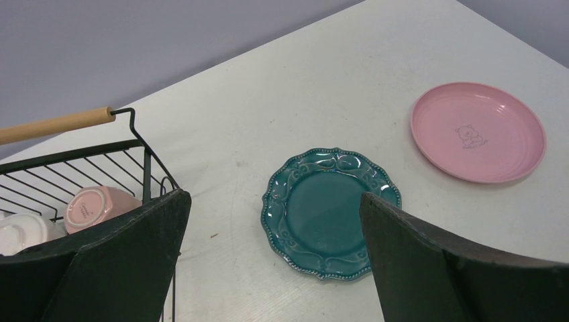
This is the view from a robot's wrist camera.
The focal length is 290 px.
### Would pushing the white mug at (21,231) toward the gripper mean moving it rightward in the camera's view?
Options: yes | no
yes

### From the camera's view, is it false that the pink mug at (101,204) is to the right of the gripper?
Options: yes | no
yes

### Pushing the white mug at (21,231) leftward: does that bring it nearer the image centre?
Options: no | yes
no

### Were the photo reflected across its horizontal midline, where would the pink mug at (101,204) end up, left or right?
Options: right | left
left

